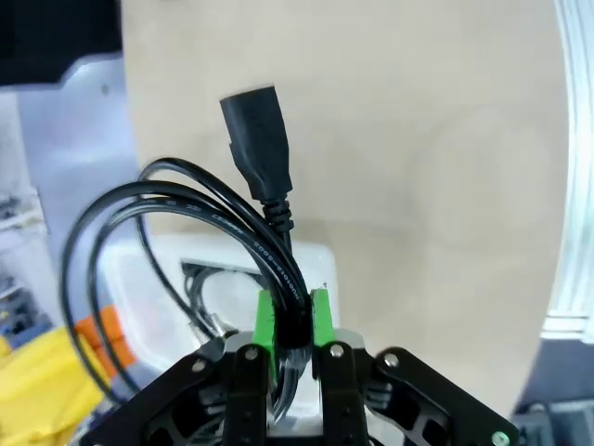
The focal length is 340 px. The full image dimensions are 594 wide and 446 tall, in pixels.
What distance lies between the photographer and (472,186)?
0.32 meters

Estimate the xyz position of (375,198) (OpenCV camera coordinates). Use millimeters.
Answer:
(89, -34, 373)

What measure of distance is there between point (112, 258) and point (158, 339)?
0.540 feet

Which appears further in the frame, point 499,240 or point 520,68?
point 499,240

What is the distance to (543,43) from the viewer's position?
24.0 centimetres

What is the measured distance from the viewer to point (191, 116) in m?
0.43

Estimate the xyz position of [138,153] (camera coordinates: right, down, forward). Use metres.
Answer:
(-0.254, -0.121, 0.494)

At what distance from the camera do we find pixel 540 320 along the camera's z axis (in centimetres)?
33.1

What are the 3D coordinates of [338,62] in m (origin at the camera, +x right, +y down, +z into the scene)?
(0.046, -0.182, 0.337)

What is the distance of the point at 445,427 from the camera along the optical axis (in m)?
0.08

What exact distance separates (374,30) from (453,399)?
347 millimetres

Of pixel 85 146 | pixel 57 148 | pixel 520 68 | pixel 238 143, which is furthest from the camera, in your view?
pixel 57 148

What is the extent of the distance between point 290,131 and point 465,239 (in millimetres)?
236

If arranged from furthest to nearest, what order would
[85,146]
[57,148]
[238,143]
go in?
[57,148]
[85,146]
[238,143]

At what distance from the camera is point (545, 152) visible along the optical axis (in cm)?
27.9

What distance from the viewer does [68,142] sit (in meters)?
1.98

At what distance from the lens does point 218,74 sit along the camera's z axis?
396 millimetres

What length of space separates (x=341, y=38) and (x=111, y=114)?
1.86m

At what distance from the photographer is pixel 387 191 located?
0.36 meters

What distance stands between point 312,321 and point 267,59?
33.8 cm

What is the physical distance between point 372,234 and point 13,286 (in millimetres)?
4325

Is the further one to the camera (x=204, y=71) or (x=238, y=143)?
(x=204, y=71)

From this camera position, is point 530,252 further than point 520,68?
Yes
